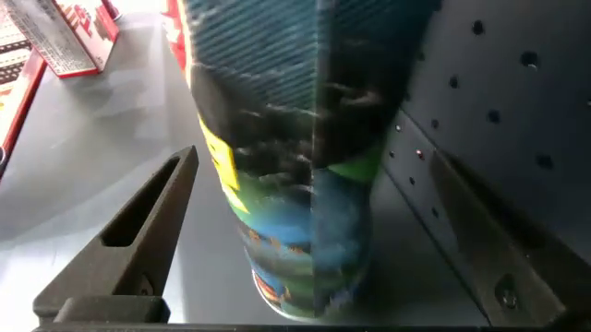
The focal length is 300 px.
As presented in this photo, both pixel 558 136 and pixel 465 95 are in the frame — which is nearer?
pixel 558 136

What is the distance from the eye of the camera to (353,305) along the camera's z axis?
16.4 cm

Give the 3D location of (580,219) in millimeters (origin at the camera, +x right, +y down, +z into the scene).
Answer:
(87, 17, 91)

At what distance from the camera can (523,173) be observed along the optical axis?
10.6 cm

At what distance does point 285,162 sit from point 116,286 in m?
0.05

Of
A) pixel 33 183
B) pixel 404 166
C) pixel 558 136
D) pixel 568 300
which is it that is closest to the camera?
pixel 568 300

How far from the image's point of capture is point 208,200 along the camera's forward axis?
0.21 meters

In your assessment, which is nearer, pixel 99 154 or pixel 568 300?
pixel 568 300

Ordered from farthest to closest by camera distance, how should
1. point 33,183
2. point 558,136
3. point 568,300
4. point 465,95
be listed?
point 33,183, point 465,95, point 558,136, point 568,300

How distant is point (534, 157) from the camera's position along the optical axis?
0.327ft

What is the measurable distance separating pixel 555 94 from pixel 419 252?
116mm

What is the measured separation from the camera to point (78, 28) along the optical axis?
1.009 ft

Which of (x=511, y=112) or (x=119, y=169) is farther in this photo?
(x=119, y=169)

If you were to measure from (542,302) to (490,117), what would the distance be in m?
0.07

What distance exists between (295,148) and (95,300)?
54mm

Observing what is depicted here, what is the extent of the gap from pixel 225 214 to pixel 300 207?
0.421ft

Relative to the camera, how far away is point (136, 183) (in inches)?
9.07

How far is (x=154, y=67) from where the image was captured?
330 millimetres

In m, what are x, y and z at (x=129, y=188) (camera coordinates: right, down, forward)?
(-0.125, 0.018, 0.228)

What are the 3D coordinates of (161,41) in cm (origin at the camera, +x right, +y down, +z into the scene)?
(-16.2, -15.2, 36.5)

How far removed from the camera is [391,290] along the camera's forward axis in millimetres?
167

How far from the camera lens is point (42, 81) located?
33.6 cm
